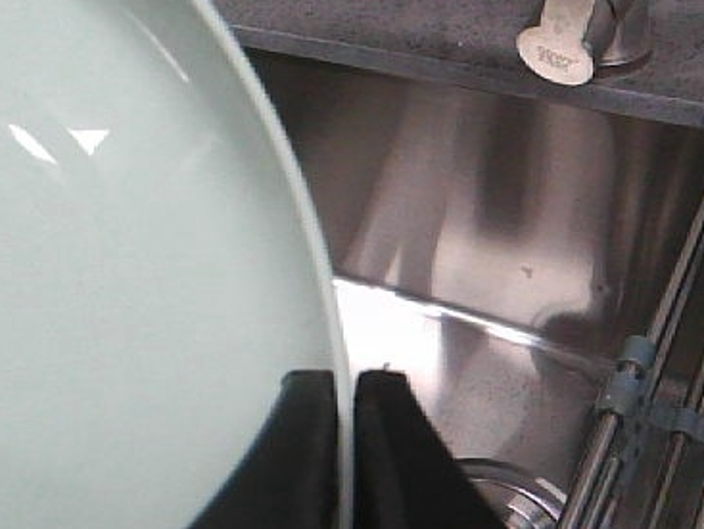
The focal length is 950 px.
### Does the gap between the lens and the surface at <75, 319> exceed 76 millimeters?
Yes

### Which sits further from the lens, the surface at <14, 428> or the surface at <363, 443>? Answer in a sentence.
It would be the surface at <14, 428>.

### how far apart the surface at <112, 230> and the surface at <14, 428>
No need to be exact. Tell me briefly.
Approximately 34 millimeters.

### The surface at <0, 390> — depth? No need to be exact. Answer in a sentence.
The camera is 150 millimeters from the surface at <0, 390>.

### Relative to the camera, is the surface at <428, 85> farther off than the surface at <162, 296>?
Yes

